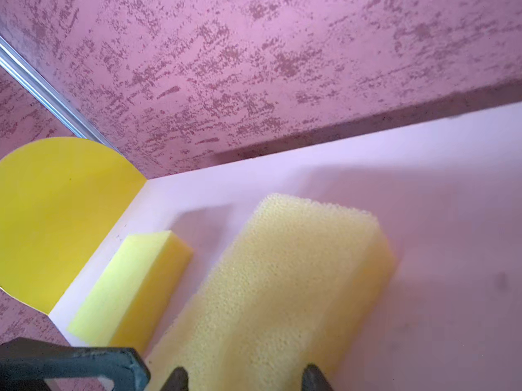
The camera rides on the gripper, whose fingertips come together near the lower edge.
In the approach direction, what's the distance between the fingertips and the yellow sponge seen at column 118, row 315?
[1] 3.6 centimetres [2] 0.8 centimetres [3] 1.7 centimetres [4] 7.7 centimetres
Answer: [4] 7.7 centimetres
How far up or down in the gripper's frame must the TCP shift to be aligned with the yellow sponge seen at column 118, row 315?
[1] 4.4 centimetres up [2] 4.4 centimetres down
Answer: [2] 4.4 centimetres down
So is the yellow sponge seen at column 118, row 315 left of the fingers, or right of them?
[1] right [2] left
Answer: [2] left
